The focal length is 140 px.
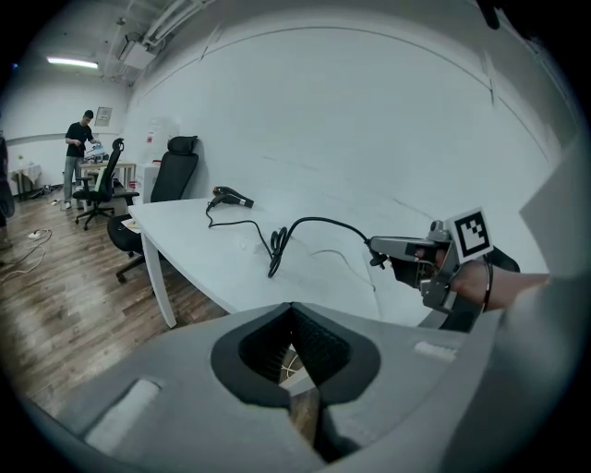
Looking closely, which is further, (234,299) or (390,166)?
(390,166)

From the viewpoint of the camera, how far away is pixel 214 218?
0.524 m

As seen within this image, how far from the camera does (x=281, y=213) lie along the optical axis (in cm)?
80.8

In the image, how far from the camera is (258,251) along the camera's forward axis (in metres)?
0.403

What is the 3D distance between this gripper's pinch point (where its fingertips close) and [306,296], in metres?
0.207

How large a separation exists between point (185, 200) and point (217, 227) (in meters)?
0.361

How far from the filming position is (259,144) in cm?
74.3

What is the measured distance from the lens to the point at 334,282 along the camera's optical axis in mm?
379

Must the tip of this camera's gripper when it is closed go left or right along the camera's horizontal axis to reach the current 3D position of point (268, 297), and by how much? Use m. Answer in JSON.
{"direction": "left", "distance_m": 0.061}

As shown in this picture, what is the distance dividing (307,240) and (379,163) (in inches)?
20.17

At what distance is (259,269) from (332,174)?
1.912 feet

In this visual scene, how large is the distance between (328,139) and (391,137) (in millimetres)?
315

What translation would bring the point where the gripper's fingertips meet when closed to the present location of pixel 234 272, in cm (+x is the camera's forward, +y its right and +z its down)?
(18.4, -14.5, 3.1)

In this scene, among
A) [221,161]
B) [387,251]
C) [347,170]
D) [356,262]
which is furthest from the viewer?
[221,161]

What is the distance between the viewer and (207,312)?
850 mm

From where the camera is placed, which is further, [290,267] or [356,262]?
[356,262]

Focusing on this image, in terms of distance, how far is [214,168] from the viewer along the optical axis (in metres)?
0.898

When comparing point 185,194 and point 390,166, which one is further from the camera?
point 185,194

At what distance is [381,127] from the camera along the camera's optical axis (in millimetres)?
517

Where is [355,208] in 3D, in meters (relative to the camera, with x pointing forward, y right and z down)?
(0.666, 0.303, -0.134)

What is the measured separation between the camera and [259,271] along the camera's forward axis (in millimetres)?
327

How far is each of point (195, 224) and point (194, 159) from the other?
79.7cm

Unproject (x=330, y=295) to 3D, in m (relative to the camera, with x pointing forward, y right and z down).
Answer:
(0.323, 0.087, 0.149)

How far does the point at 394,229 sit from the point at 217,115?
1412mm

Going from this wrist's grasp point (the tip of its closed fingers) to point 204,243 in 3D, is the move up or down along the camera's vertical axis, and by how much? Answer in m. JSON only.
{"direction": "up", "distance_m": 0.029}

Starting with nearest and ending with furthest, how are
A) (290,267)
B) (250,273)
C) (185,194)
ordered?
(250,273) < (290,267) < (185,194)

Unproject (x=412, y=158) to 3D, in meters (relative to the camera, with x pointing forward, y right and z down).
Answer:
(0.507, 0.568, -0.371)
